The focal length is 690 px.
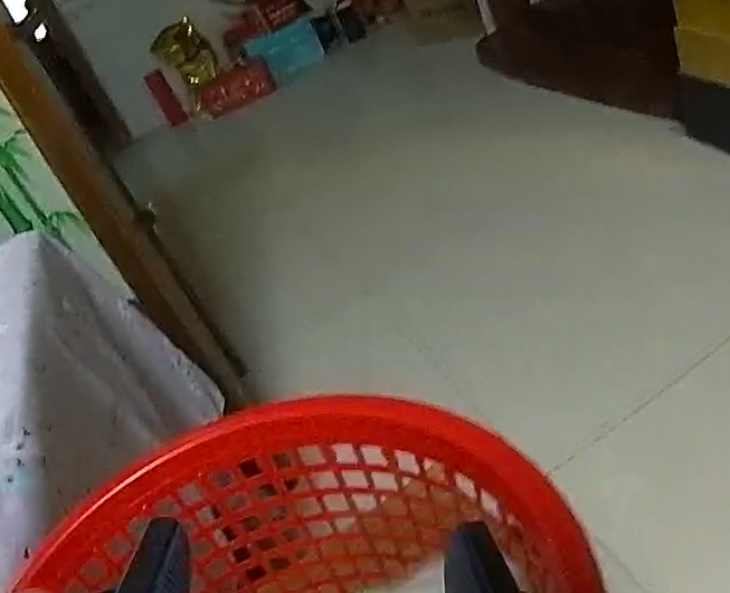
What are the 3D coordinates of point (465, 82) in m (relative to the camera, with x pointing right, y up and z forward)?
(0.436, 0.920, 2.821)

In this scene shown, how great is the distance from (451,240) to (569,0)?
4.296ft

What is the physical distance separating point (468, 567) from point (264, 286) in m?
2.01

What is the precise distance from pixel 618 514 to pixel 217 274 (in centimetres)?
160.7

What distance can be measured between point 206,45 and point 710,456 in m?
3.93

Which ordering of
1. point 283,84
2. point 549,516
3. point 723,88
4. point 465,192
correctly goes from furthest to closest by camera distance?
point 283,84
point 465,192
point 723,88
point 549,516

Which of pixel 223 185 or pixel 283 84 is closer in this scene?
pixel 223 185

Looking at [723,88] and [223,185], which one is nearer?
[723,88]

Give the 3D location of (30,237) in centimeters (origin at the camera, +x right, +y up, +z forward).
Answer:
(-38.0, 7.4, 72.0)

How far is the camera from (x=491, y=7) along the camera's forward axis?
293.5 centimetres

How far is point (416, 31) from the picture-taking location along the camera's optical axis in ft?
11.36

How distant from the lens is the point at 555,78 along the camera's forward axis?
2451 mm

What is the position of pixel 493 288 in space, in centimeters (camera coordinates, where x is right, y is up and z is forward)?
(31.0, 2.1, 163.9)

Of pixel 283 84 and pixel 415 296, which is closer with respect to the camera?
pixel 415 296

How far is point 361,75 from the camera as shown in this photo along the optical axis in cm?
345.9

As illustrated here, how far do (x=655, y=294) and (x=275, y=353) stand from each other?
0.96 meters

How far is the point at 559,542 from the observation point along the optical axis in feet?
0.53

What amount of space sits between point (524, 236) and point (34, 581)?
1659 mm

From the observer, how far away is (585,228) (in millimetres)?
1690

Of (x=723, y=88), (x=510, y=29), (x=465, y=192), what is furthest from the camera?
(x=510, y=29)

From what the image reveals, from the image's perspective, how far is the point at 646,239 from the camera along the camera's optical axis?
156.0 cm

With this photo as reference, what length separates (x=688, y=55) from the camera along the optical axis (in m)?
1.65

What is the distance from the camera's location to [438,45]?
3.41 meters
